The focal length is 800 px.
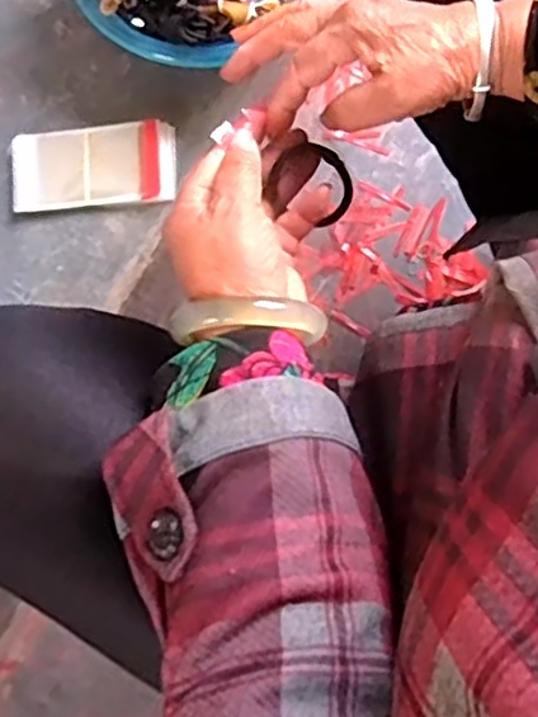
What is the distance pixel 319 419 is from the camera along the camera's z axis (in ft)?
1.189

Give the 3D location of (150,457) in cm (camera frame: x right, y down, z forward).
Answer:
(-4.7, 3.7, 34.9)

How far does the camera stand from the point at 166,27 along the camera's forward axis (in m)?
0.562

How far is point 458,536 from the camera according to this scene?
245mm

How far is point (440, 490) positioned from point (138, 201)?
0.400 meters

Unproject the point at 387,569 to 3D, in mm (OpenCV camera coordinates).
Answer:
(51, 84, 353)

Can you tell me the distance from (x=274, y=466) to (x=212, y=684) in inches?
3.11

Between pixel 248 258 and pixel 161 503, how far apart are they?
0.112m

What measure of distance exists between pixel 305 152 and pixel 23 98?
1.073 feet

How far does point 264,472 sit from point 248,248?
0.338 feet

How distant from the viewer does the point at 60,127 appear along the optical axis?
0.653 metres

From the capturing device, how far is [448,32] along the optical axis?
36.2 cm

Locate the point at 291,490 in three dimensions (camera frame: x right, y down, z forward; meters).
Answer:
(0.011, 0.051, 0.343)

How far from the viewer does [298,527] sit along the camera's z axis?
1.108 ft

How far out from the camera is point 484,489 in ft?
0.800

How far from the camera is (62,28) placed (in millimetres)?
653

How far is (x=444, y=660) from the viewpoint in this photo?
231 mm
